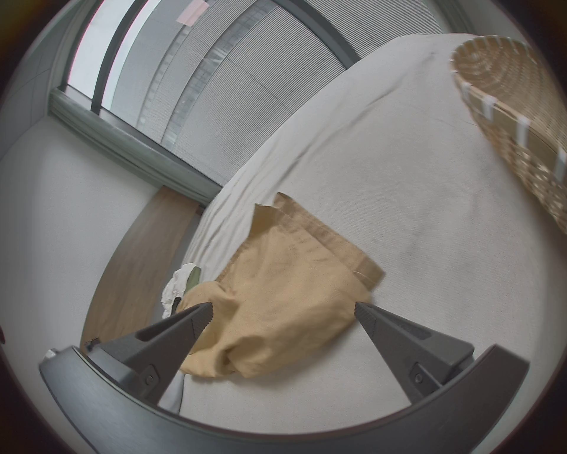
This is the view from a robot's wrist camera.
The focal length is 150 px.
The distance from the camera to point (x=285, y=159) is 41.6 cm.
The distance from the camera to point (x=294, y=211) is 24.5 cm.
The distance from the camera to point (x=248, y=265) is 25.4 cm.
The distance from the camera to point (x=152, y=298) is 70.8 cm.
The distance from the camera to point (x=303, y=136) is 41.3 cm.
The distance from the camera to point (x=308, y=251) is 17.0 cm.
